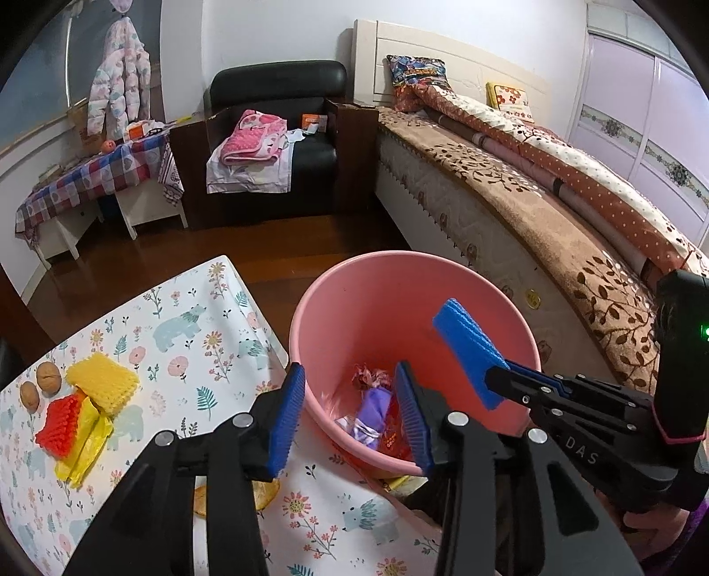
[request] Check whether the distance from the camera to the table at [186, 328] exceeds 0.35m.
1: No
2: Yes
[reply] 1
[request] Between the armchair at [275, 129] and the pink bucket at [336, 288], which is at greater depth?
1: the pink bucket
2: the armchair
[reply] 2
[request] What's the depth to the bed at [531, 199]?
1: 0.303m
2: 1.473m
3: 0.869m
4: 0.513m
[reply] 4
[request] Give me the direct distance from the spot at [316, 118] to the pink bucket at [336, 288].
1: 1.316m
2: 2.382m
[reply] 1
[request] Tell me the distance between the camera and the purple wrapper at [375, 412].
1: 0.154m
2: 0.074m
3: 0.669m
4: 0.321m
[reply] 4
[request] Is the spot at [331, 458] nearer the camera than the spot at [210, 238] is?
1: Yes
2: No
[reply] 1
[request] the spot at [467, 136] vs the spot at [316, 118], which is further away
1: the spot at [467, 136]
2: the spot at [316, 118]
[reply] 2
